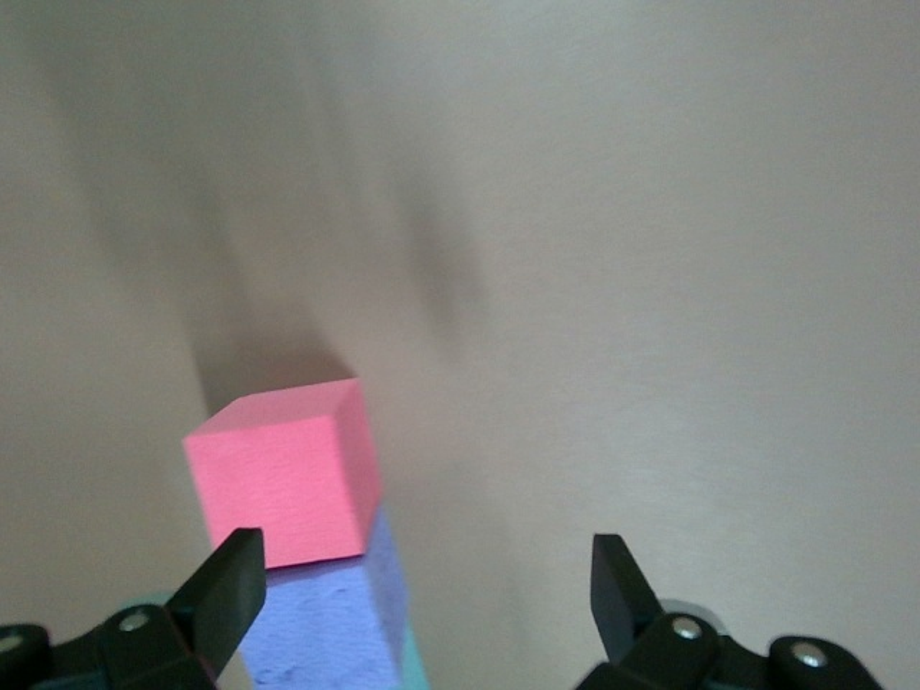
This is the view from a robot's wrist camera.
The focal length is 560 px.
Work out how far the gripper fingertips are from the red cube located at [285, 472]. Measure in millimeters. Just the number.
83

